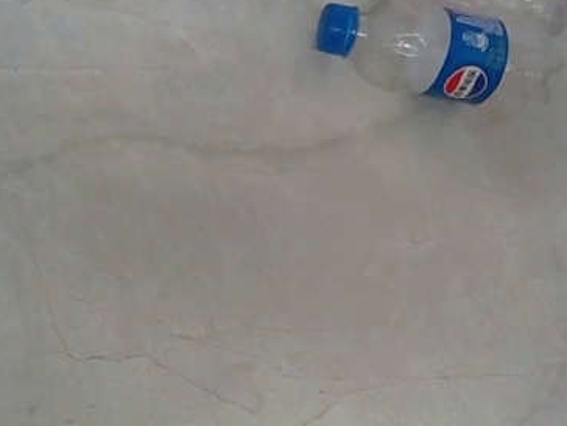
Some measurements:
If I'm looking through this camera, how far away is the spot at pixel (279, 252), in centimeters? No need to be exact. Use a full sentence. Measured from the camera, the spot at pixel (279, 252) is 34 centimeters away.
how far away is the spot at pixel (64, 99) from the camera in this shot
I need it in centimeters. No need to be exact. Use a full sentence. The spot at pixel (64, 99) has a depth from the camera of 33 centimeters.
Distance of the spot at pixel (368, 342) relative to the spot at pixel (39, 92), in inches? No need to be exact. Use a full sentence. The real-world distance between the spot at pixel (39, 92) and the spot at pixel (368, 342) is approximately 9 inches.
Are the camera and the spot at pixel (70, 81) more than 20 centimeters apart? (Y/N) Y
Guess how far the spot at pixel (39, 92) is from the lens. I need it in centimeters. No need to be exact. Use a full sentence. From the lens, the spot at pixel (39, 92) is about 32 centimeters away.
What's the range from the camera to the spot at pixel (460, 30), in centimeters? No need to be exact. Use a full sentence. In this image, the depth of the spot at pixel (460, 30) is roughly 37 centimeters.
